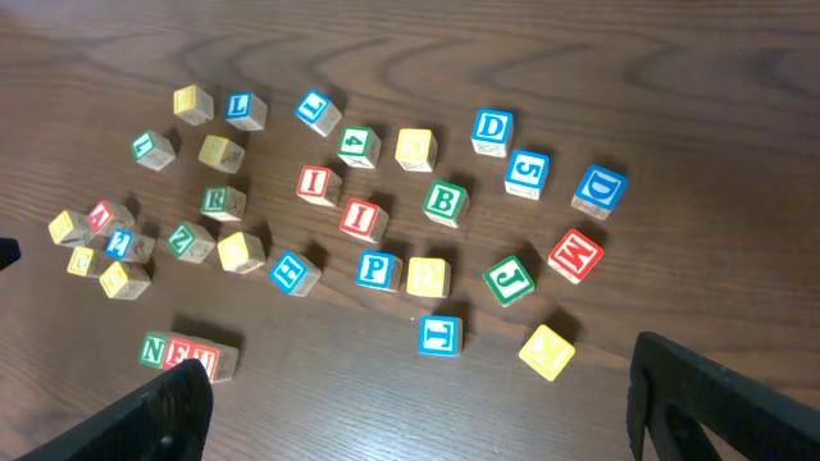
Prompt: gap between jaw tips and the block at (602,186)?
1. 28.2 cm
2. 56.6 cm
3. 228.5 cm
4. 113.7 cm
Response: 1

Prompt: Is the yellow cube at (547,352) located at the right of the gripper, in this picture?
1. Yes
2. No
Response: 1

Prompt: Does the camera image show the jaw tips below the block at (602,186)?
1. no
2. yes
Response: 2

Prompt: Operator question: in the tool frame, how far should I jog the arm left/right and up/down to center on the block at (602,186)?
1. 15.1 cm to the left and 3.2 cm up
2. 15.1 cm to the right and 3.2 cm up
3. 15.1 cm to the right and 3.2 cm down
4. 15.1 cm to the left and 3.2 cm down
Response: 3

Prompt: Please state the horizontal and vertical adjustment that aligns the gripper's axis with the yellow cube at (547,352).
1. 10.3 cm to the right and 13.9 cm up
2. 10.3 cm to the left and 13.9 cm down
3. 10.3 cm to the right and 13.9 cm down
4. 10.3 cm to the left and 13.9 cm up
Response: 3

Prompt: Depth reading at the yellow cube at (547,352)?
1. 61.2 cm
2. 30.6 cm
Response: 2

